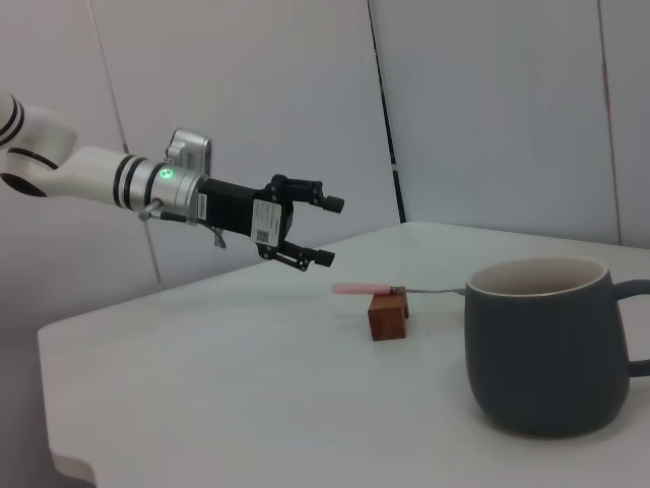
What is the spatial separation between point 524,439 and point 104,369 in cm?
40.9

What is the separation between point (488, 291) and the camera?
394 millimetres

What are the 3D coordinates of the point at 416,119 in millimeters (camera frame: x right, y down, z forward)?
(130, -193, 944)

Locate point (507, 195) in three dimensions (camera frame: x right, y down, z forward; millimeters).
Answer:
(236, -67, 832)

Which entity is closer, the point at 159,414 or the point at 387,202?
the point at 159,414

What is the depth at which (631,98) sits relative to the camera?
0.64 metres

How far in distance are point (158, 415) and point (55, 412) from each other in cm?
10.6

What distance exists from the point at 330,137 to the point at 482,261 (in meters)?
0.35

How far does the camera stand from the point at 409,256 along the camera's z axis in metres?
0.82

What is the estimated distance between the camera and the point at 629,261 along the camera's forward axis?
0.64 m

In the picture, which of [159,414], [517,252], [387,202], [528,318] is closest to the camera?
[528,318]

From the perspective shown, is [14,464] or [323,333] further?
[14,464]

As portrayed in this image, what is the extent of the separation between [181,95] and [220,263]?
251 millimetres

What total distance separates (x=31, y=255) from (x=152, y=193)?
1.000 ft

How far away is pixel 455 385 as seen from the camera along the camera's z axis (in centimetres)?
43.7

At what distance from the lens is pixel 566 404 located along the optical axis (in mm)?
346

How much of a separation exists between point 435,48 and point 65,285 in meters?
0.61

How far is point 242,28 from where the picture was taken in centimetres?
89.2

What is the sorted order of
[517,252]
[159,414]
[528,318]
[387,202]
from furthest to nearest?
[387,202] → [517,252] → [159,414] → [528,318]

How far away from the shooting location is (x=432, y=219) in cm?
99.1

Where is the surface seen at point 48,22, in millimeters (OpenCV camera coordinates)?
(-365, -286, 798)

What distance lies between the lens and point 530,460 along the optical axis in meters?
0.34
